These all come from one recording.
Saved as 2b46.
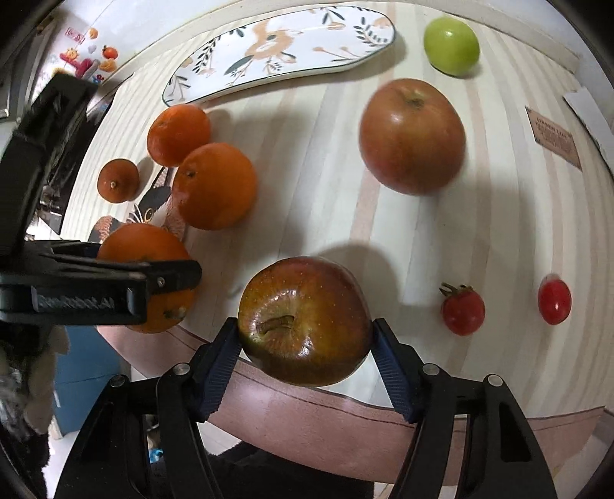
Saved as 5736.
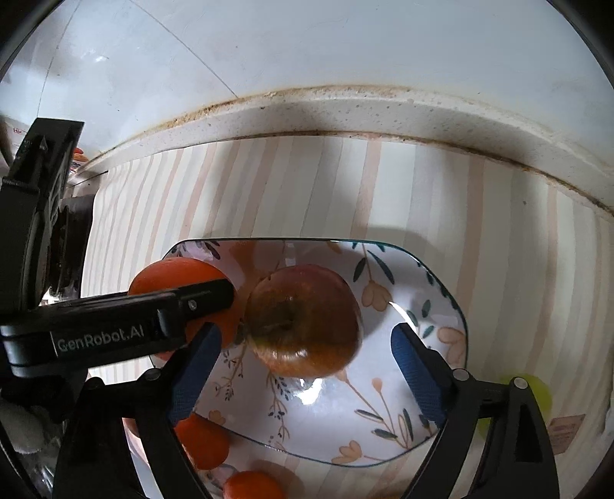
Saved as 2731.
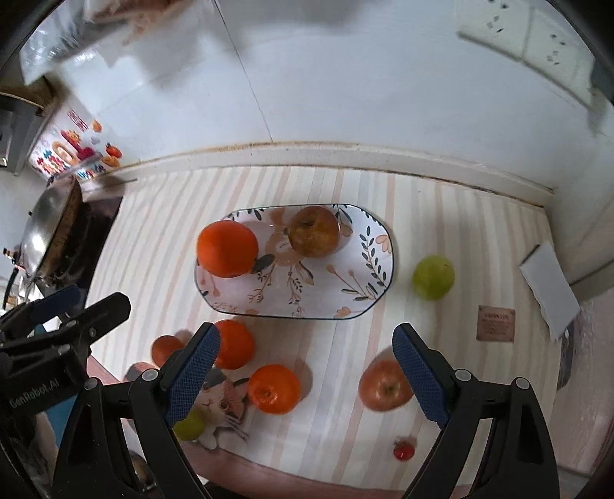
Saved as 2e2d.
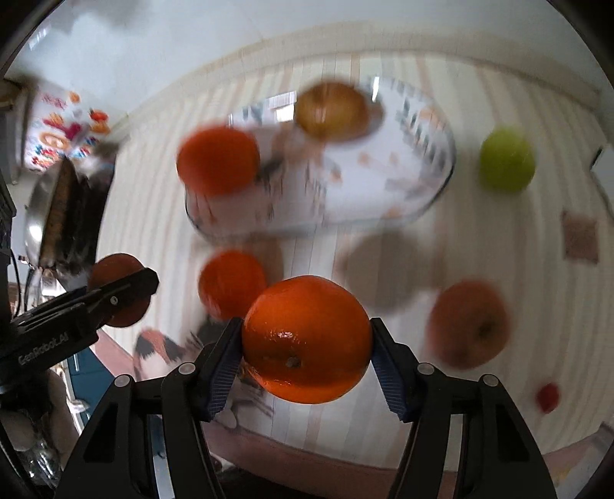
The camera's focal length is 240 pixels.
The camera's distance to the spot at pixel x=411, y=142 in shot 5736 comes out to 16cm.
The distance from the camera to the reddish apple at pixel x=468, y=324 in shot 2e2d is 11cm.
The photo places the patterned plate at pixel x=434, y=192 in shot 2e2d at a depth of 15cm.
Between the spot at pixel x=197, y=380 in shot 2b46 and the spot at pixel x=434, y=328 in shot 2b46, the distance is 13cm.
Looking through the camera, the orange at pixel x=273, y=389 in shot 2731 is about 23cm away.
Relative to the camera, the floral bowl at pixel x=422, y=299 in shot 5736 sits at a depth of 13cm.
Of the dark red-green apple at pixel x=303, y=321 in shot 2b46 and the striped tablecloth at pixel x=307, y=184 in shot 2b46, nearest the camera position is the dark red-green apple.
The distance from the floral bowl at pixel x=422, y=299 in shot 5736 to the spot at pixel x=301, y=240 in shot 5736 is 8cm.
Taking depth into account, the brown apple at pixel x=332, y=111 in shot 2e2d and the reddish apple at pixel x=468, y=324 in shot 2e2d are 18cm apart.
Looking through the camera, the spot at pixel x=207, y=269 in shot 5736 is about 14cm away.
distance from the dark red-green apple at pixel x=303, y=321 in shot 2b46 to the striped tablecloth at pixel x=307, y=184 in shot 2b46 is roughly 10cm
